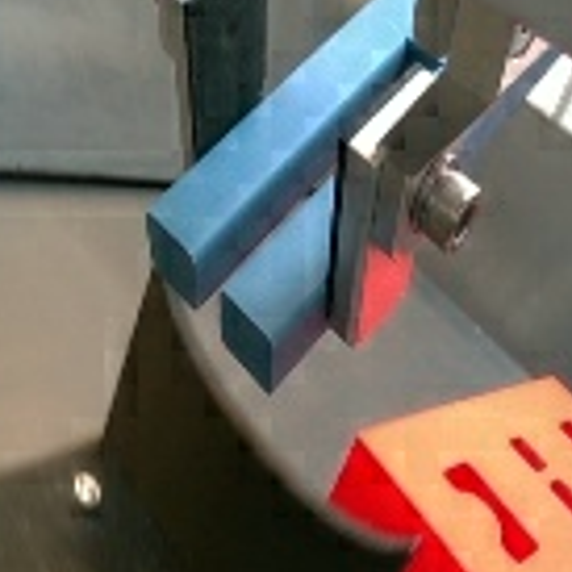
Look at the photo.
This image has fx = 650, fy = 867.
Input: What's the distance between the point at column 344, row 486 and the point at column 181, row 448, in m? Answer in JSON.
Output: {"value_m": 0.08}
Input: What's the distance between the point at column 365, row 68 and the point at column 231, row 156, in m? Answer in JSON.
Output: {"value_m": 0.04}
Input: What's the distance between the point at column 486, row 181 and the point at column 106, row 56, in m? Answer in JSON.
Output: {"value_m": 0.35}
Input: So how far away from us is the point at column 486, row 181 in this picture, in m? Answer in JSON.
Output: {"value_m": 0.61}
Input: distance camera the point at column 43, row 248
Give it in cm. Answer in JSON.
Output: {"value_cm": 35}
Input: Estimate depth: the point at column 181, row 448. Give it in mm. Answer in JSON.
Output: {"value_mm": 236}
